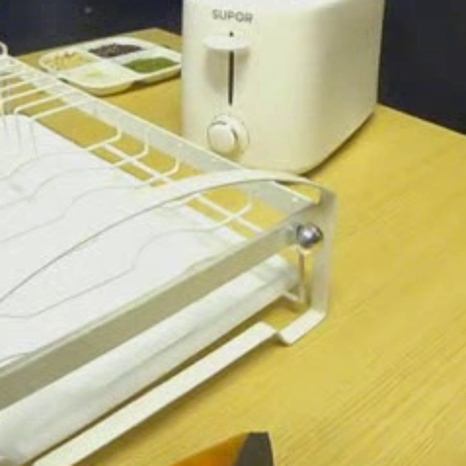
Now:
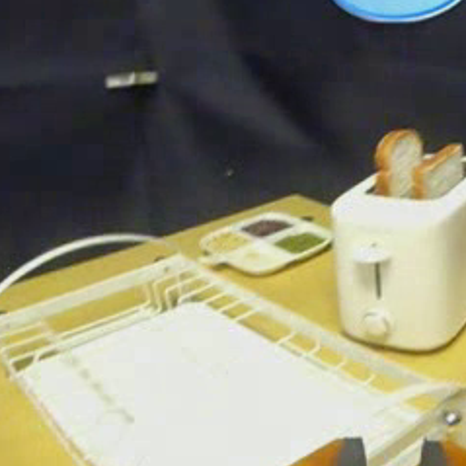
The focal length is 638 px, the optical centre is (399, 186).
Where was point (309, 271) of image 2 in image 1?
[155, 94]
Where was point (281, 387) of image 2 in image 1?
[94, 202]
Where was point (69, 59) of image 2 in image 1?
out of view
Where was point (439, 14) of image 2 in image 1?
out of view
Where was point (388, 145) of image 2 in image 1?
out of view
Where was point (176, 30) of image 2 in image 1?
out of view
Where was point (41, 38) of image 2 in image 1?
out of view
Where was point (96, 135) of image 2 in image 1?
out of view
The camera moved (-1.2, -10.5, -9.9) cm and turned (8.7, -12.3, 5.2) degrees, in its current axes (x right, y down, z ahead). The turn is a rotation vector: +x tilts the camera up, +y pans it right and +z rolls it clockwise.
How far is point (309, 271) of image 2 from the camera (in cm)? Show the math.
Same point in image 1: (155, 94)
Lens distortion: too large to triangulate
Depth ≈ 78.5 cm
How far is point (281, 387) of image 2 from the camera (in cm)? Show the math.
Same point in image 1: (94, 202)
Lens distortion: too large to triangulate
Depth ≈ 54.4 cm
